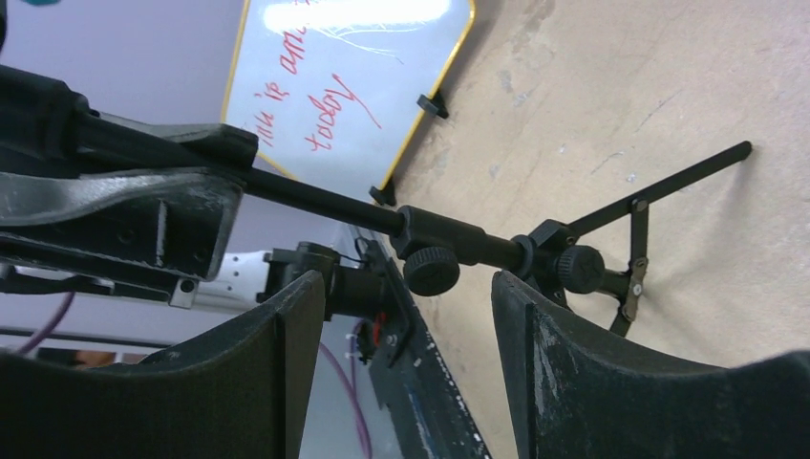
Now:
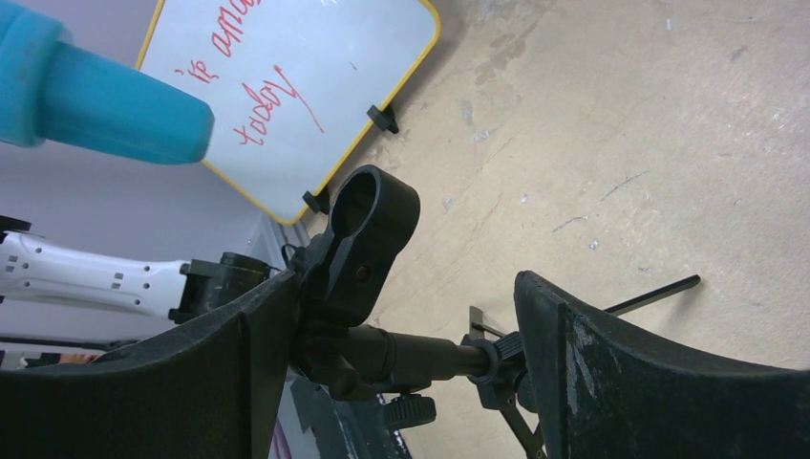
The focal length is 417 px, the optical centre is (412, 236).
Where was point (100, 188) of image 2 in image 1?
hidden
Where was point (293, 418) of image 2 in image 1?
[371, 397]
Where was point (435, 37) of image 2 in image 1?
[472, 18]
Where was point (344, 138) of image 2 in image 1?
[400, 131]
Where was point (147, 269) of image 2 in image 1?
[236, 259]
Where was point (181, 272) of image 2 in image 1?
[264, 260]
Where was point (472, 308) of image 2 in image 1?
hidden
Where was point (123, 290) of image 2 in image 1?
[217, 278]
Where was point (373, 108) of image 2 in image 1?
[422, 97]
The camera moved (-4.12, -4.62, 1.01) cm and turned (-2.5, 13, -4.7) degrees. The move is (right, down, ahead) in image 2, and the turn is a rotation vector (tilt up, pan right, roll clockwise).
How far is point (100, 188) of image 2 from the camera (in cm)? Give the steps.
Same point in image 1: hidden, so can't triangulate
Depth by eye ~ 61.2 cm
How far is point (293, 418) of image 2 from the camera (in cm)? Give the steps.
Same point in image 1: (371, 397)
Lens distortion: small
Corrected for the turn = (371, 397) rotated by (2.5, -13, 4.7) degrees = (260, 376)
Disparity in y = 376 - 418 = -42 px
Pixels from centre = 376 - 236 = 140 px
Depth = (focal length * move down - pixels from centre * move ahead) / disparity = (417 * (-4.62) - 140 * 1.01) / (-42) = (-1926.54 - 141.4) / (-42) = -2067.94 / (-42) = 49.2 cm
